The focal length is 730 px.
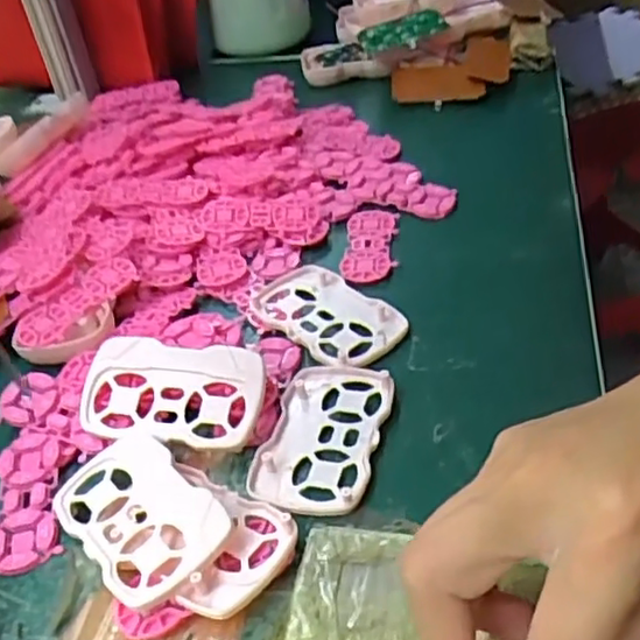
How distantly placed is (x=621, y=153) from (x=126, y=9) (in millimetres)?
856

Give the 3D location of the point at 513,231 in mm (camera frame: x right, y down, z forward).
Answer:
(126, -57, 480)

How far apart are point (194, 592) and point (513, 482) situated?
149 mm

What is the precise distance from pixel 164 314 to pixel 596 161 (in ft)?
3.117

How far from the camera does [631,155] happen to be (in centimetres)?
121.3

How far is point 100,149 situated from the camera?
0.557 meters

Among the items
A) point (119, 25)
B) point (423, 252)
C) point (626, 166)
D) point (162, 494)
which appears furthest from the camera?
point (626, 166)

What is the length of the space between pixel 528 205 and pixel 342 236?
0.415ft

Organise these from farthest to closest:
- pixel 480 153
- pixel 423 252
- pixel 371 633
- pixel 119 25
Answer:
1. pixel 119 25
2. pixel 480 153
3. pixel 423 252
4. pixel 371 633

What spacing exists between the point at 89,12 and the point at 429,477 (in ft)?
1.654

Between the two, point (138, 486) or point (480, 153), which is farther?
point (480, 153)

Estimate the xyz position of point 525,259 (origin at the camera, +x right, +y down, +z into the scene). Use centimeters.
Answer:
(12.7, -3.7, 45.4)

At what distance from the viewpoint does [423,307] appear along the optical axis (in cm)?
42.2

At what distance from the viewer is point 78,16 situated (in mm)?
635

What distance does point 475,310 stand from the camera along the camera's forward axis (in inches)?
16.38

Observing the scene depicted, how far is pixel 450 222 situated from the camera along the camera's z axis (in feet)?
1.610

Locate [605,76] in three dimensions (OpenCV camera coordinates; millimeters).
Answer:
(500, -422, 1316)

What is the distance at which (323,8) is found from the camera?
2.375ft

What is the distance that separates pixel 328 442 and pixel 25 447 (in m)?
0.150

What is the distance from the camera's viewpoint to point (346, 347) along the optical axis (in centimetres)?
40.1

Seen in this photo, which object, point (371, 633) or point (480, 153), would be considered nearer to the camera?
point (371, 633)

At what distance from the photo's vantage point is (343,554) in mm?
274
